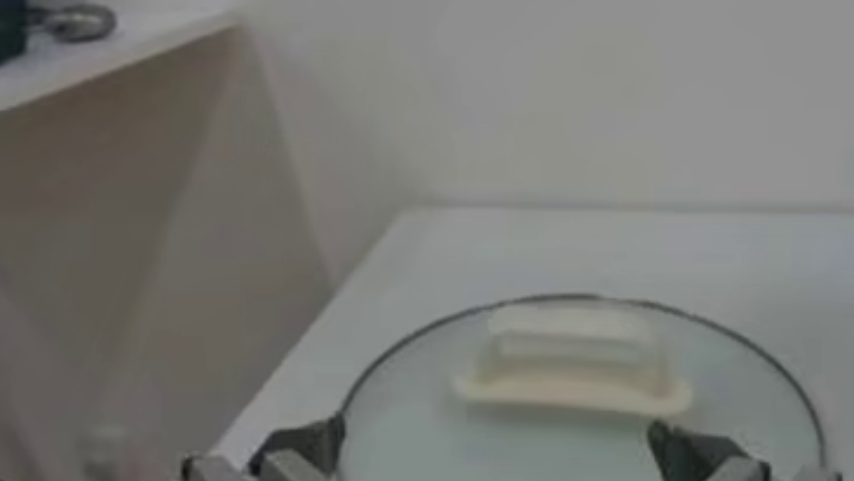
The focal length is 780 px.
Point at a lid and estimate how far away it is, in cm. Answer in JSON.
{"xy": [444, 446], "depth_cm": 44.7}
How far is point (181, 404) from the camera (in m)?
0.995
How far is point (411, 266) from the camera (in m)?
0.668
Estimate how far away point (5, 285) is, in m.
0.987
